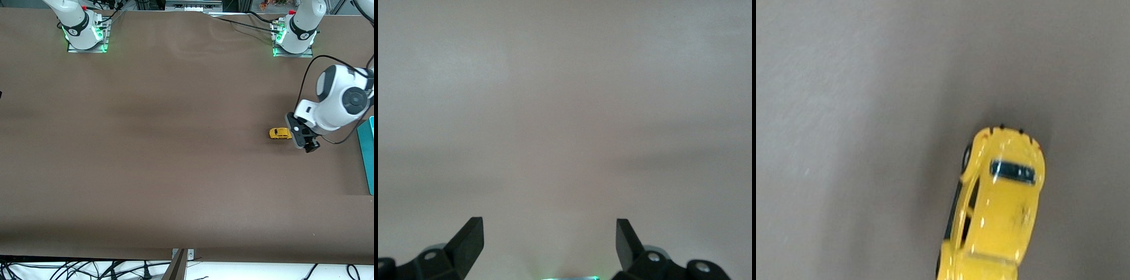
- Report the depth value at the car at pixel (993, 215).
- 235 mm.
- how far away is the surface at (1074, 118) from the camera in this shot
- 272 mm.
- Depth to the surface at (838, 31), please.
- 251 mm.
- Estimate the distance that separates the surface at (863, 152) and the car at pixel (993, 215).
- 85 mm.
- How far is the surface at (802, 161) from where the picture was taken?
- 257 mm.
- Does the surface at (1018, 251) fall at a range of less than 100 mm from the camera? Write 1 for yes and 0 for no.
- 0
